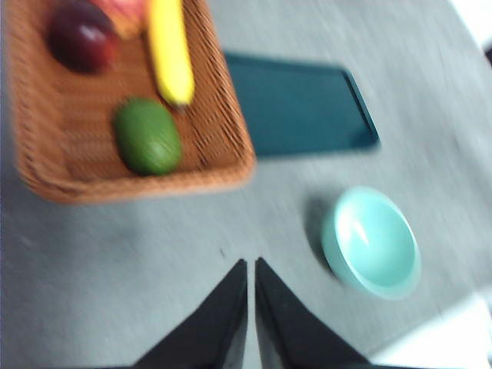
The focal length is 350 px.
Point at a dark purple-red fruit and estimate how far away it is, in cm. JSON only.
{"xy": [81, 38], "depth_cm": 31.8}
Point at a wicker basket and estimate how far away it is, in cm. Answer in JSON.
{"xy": [223, 164], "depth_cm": 36.3}
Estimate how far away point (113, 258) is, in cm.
31.3
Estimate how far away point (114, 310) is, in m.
0.297
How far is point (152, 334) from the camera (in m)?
0.304
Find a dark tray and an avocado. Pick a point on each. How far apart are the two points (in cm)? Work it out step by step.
Dark tray: at (300, 104), depth ~ 51.2 cm
Avocado: at (149, 136), depth ~ 30.4 cm
Offset across the image ~ 17.8 cm
Depth offset = 51.2 - 30.4 = 20.8 cm
Straight-line distance = sqrt(offset across the image**2 + depth offset**2) = sqrt(17.8**2 + 20.8**2) = 27.4 cm
